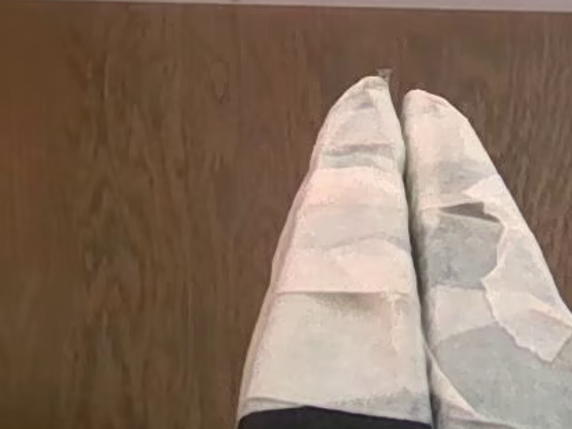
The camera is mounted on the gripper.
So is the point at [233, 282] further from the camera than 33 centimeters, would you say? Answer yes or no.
Yes.

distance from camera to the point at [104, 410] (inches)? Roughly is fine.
Approximately 28 inches.

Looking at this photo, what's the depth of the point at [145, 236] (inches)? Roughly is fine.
Approximately 29 inches.

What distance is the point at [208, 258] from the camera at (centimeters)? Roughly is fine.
Approximately 72 centimeters.

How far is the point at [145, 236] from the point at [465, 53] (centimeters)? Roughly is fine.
Approximately 31 centimeters.

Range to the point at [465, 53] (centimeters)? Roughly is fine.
Approximately 75 centimeters.

